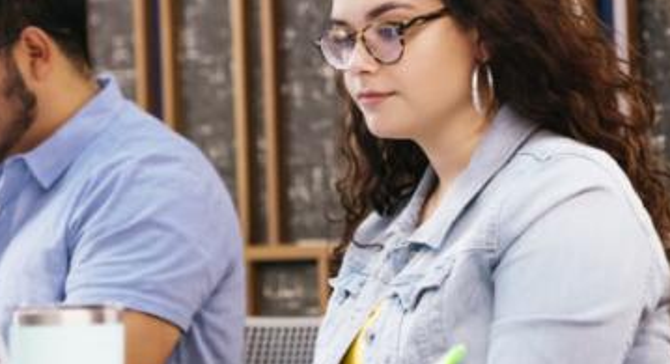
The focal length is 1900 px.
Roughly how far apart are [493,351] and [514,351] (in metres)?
0.03

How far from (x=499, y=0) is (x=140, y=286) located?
2.65 ft

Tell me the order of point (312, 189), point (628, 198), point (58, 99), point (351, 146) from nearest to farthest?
point (628, 198)
point (351, 146)
point (58, 99)
point (312, 189)

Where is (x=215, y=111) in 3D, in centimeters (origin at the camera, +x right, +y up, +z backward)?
(-28, 17, -451)

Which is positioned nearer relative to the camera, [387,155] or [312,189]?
[387,155]

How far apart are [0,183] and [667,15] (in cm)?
123

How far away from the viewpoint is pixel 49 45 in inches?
126

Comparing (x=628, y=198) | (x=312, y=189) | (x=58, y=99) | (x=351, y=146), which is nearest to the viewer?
(x=628, y=198)

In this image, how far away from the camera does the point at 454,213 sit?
2194 mm

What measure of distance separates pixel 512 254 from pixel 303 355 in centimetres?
65

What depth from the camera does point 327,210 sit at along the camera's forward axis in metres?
4.19

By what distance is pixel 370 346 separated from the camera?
88.1 inches

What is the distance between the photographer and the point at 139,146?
118 inches

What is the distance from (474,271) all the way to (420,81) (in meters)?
0.27

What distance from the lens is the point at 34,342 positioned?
4.75ft

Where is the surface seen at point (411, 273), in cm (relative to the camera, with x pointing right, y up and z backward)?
(9, -11, -221)

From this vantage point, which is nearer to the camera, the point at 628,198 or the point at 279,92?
the point at 628,198

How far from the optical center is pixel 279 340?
8.98 ft

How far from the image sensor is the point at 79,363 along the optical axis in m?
1.45

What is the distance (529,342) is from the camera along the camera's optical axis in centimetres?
197

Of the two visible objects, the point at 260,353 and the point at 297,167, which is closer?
the point at 260,353

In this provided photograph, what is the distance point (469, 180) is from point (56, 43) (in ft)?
3.92

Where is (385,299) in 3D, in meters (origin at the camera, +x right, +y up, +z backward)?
(0.06, -0.14, -2.26)
